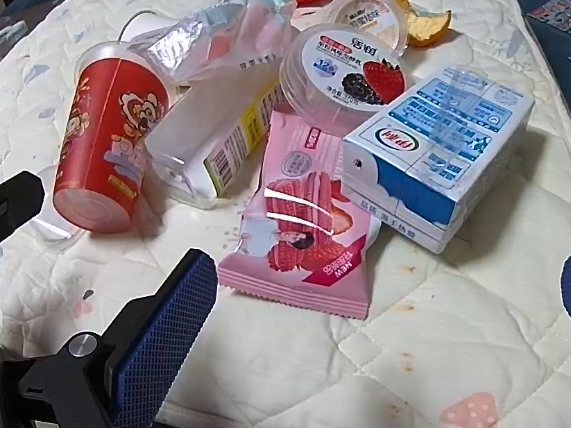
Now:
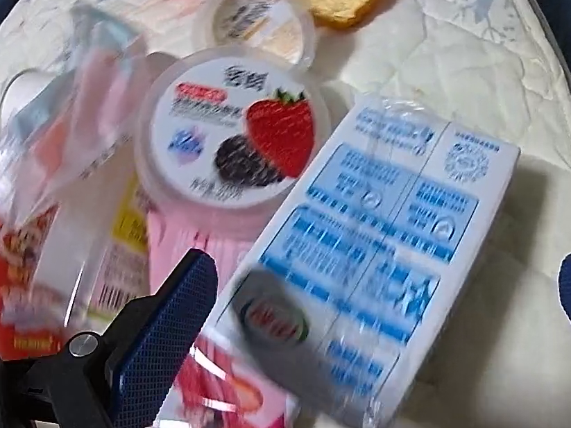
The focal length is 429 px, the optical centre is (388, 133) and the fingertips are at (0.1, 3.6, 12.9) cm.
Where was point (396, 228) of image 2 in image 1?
[467, 115]
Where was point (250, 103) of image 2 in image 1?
[366, 60]
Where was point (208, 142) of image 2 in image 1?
[339, 71]
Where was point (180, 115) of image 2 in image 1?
[322, 51]
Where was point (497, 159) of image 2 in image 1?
[522, 100]
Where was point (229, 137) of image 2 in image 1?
[352, 73]
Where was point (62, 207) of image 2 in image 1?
[203, 87]
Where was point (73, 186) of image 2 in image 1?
[231, 70]
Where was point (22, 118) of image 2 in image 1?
[208, 13]
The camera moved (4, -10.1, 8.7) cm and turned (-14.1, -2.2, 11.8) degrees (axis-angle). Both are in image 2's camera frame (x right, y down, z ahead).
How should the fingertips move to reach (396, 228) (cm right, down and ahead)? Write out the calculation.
Match in image 1: (467, 115)
Lens distortion: small
Without the rotation = (467, 115) rotated by (14.1, 2.2, -11.8) degrees = (471, -13)
Shift in y = -13 - 228 = -241 px
Pixels from centre = -13 - 133 = -146 px
Depth = (focal length · move down - pixels from centre · move ahead) / shift = (429 · (-10.1) - (-146) · 8.7) / (-241) = (-4332.9 - (-1270.2)) / (-241) = -3062.7 / (-241) = 12.7 cm
Right of the camera = (x - centre x) · depth / focal length = (396 - 388) · 12.7 / 429 = 0.2 cm
Down from the camera = (y - centre y) · depth / focal length = (228 - 133) · 12.7 / 429 = 2.8 cm
Offset = (right, down, depth) - fingertips = (0.2, 2.8, 12.7) - (0.1, 3.6, 12.9) = (0.1, -0.8, -0.2) cm
Between the fingers? yes
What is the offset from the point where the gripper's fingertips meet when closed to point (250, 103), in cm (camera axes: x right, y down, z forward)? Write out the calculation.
Match in image 1: (366, 60)
Lens distortion: small
Without the rotation = (366, 60) rotated by (14.1, 2.2, -11.8) degrees = (354, -50)
Shift in y = -50 - 103 = -153 px
Pixels from centre = -50 - 133 = -183 px
Depth = (focal length · move down - pixels from centre · move ahead) / shift = (429 · (-10.1) - (-183) · 8.7) / (-153) = (-4332.9 - (-1592.1)) / (-153) = -2740.8 / (-153) = 17.9 cm
Right of the camera ≈ -6.0 cm
Down from the camera ≈ -1.3 cm
Offset = (right, down, depth) - fingertips = (-6.0, -1.3, 17.9) - (0.1, 3.6, 12.9) = (-6.1, -4.9, 5.0) cm
Between the fingers? no
